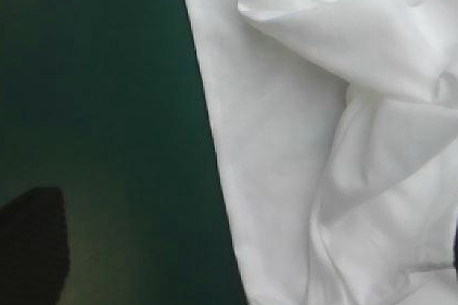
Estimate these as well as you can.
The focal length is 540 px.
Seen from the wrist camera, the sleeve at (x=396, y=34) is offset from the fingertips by 6 centimetres right.
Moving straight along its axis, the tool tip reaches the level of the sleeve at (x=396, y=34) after 14 centimetres.
